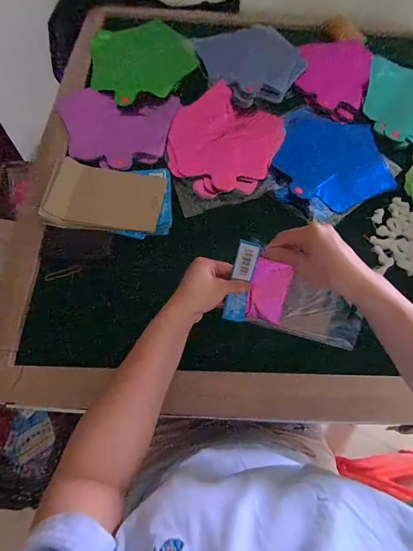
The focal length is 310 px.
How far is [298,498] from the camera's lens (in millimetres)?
272

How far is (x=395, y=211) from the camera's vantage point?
1.872ft

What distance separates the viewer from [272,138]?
60.9 cm

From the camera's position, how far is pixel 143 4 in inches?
31.14

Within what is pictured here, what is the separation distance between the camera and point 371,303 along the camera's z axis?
1.155ft

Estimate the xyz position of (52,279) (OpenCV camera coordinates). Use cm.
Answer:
(-24.0, 0.6, 47.9)

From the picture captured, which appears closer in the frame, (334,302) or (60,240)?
(334,302)

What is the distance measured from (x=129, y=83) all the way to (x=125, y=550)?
75.2 centimetres

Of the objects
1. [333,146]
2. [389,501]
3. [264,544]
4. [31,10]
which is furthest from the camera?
[31,10]

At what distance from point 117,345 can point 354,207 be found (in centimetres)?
48.1

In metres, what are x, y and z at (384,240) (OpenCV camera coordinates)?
(0.313, -0.062, 0.541)

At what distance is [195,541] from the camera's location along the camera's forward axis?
224 millimetres

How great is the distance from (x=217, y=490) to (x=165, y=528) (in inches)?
2.46

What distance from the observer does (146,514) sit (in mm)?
263

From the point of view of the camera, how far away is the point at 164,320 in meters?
0.362

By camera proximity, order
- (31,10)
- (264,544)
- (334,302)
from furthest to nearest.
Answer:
(31,10) → (334,302) → (264,544)

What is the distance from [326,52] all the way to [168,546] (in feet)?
3.085

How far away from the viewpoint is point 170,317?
1.191 feet

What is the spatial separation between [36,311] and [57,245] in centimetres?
10.6

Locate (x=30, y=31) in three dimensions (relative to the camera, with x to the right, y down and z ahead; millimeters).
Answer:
(-596, -829, 1042)

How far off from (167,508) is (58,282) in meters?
0.351

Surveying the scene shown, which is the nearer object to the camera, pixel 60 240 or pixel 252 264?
pixel 252 264
